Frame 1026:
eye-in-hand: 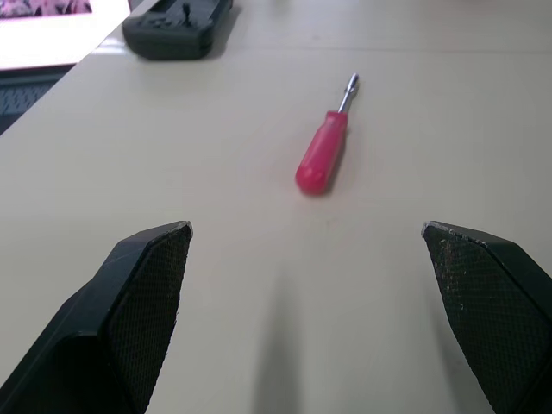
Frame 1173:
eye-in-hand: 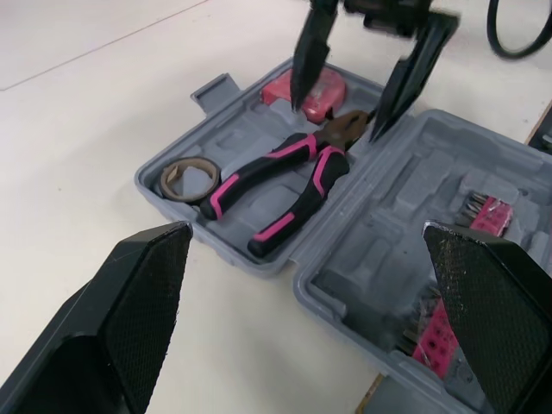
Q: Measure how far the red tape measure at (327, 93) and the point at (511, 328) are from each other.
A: 252 mm
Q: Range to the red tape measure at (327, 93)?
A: 287 mm
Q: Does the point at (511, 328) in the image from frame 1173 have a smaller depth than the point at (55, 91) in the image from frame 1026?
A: yes
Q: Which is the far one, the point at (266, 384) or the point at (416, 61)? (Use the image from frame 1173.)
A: the point at (416, 61)
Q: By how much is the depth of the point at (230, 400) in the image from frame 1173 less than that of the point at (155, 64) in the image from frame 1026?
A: 231 mm
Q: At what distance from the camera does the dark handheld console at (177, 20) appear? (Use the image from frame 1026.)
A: 392 mm
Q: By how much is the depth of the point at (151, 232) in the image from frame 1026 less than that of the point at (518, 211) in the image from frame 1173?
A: 145 mm
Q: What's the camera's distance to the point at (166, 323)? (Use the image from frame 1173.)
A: 79 mm
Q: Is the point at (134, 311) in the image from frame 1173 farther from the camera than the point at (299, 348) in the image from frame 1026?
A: no
